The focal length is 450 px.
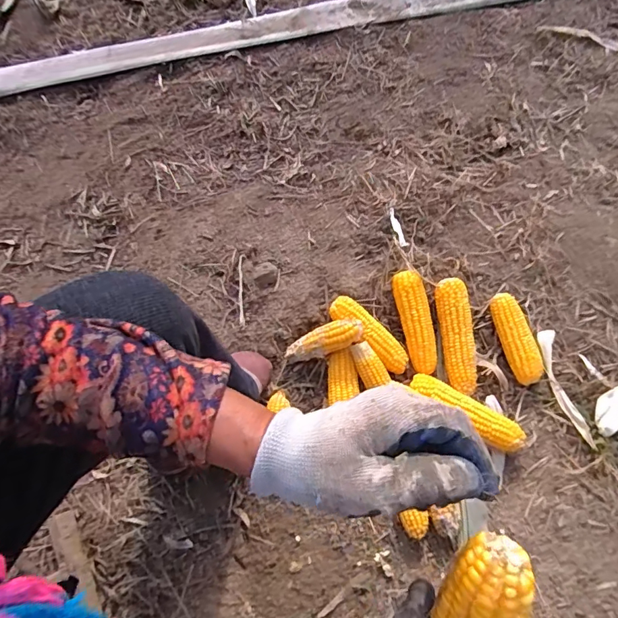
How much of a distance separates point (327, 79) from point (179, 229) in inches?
19.79

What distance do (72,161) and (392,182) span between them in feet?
2.260

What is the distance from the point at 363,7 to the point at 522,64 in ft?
1.370

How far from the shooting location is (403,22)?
1.061 m

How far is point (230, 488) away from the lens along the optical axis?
2.361ft

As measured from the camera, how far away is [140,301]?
0.376 meters

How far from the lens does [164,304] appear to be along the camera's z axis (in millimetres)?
392

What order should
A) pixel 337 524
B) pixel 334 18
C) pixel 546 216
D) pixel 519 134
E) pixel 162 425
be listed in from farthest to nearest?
pixel 334 18
pixel 519 134
pixel 546 216
pixel 337 524
pixel 162 425

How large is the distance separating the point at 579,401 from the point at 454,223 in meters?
0.378

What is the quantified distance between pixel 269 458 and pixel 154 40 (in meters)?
1.158

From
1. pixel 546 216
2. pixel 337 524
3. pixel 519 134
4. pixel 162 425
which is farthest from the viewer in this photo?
pixel 519 134

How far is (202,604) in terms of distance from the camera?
670 mm

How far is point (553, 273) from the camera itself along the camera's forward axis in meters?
0.802

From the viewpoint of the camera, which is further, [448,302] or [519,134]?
[519,134]

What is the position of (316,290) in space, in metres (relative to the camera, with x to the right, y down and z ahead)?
(0.016, -0.035, 0.804)

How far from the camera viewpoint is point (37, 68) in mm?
1064

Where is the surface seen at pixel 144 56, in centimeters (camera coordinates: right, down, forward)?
(-39.1, -60.6, 106.0)

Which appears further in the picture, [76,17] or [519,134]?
[76,17]

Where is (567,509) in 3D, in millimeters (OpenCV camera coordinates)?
(396, 305, 677)

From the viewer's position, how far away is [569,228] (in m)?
0.828

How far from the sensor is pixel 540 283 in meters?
0.800

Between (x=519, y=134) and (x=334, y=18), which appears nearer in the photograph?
(x=519, y=134)

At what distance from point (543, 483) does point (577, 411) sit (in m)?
0.127
